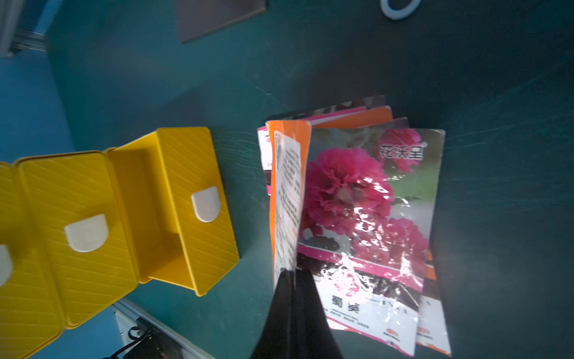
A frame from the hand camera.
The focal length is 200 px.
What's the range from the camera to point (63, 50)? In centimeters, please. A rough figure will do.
49 centimeters.
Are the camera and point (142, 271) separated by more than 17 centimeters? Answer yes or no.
Yes.
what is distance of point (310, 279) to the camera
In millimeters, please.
85 millimeters.
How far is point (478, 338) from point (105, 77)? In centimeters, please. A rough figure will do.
64 centimeters.
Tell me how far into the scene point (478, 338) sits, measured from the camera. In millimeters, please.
156 millimeters.
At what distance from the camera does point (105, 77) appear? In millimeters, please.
400 millimeters.
